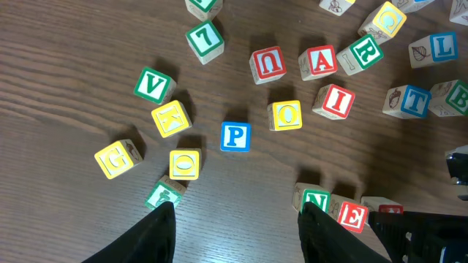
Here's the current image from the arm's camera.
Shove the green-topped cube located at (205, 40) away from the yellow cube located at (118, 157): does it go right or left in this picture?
right
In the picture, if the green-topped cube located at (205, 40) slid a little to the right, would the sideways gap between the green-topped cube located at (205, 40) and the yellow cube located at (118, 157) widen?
yes
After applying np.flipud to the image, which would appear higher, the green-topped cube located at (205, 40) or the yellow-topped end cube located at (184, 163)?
the yellow-topped end cube
